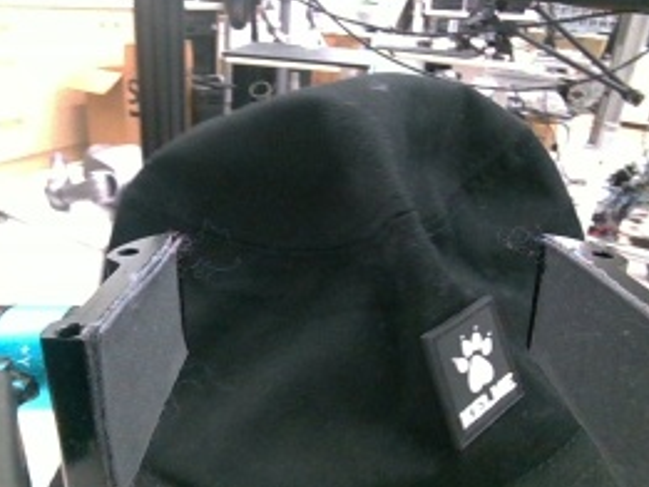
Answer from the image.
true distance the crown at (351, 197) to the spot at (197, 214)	0.056 metres
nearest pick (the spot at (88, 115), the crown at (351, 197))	the crown at (351, 197)
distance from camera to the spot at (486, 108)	0.208 metres
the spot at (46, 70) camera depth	2.707 metres
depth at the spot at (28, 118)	2.686 metres
